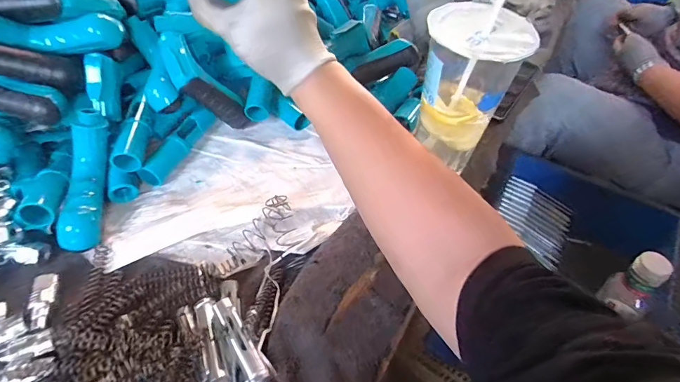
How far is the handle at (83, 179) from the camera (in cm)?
41.8
